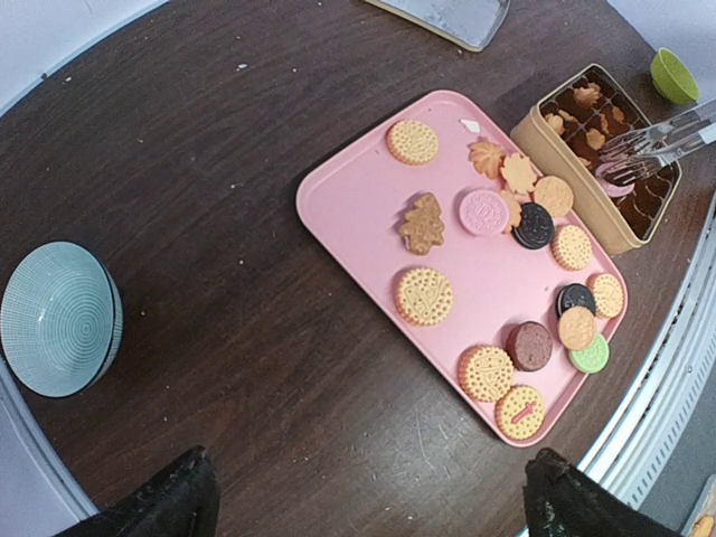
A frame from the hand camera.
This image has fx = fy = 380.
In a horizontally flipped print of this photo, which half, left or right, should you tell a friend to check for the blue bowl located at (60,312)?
right
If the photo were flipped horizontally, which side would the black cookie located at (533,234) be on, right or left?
left
